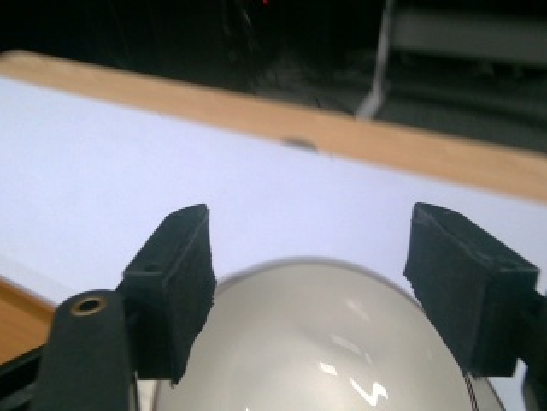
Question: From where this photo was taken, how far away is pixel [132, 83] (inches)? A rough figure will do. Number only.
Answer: 20

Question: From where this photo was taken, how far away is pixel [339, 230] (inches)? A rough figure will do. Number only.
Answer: 11

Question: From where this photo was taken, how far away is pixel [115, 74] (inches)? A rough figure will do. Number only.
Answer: 21

